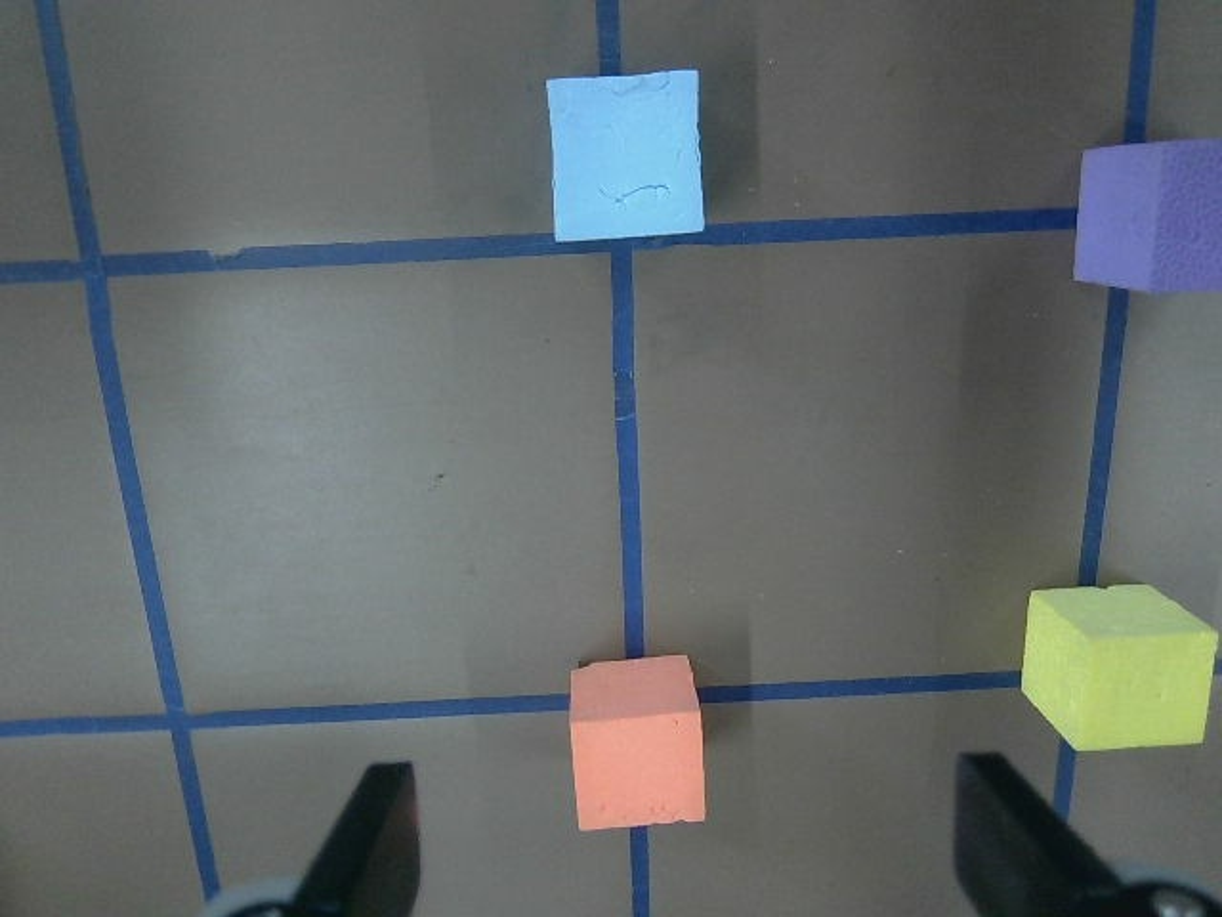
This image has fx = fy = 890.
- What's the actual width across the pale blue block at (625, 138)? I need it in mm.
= 56
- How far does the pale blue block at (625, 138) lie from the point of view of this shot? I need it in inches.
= 13.5
